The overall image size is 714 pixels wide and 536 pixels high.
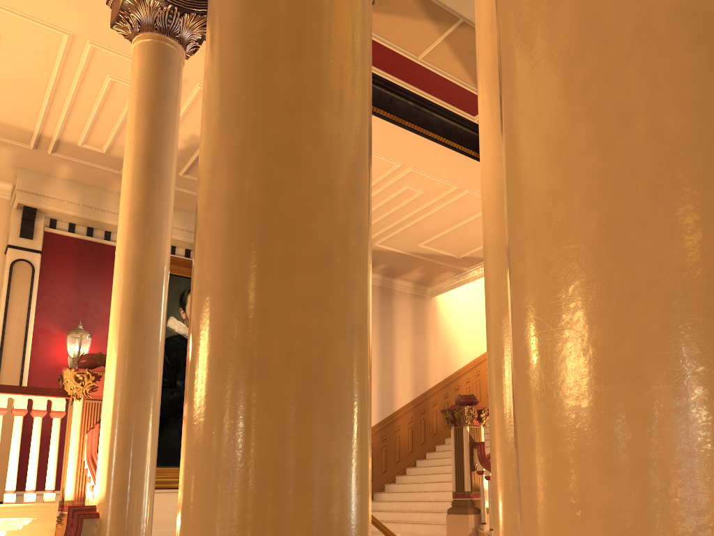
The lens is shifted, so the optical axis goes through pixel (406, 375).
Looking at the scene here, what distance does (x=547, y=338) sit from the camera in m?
0.46

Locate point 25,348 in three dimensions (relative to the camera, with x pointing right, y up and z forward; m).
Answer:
(-4.84, 0.35, 7.73)

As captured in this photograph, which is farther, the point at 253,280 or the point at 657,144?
the point at 253,280

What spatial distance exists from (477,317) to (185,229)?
264 inches

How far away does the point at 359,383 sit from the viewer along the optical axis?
3.64 ft

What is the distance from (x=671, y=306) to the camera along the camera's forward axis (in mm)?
385

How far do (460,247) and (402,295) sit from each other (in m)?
2.01

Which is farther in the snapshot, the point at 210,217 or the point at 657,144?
the point at 210,217

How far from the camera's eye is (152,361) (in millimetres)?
3994

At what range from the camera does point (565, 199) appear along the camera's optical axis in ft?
1.49

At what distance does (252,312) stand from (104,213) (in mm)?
8554

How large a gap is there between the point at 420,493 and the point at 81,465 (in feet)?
20.0

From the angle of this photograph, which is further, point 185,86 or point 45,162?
point 45,162

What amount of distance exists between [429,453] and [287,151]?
11003mm

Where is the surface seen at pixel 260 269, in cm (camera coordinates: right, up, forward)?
(-25, 18, 105)

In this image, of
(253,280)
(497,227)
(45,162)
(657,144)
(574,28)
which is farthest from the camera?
(45,162)

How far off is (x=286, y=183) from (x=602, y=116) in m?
0.75

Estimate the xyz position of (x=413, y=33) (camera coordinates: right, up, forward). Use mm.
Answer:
(33, 3107, 5508)

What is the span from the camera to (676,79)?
41 cm

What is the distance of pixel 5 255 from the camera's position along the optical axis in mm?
8005

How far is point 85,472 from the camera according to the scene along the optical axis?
4706 millimetres

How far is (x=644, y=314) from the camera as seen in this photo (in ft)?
1.30

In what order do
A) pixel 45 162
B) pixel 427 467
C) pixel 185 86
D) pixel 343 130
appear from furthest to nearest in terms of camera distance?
pixel 427 467
pixel 45 162
pixel 185 86
pixel 343 130
